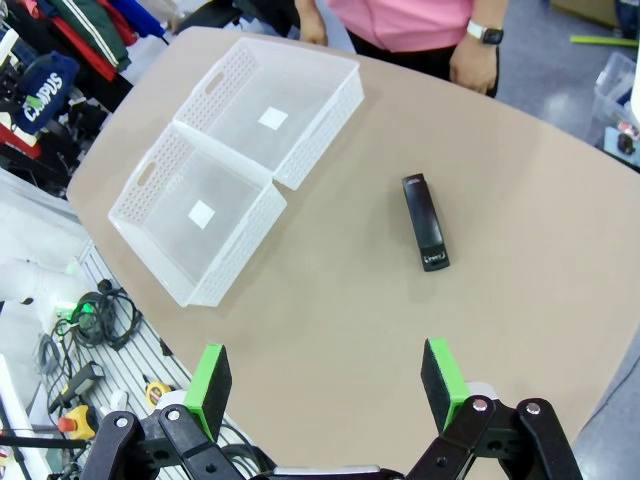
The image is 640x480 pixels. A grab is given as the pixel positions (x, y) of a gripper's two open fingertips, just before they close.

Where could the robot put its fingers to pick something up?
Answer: [[406, 229], [445, 219]]

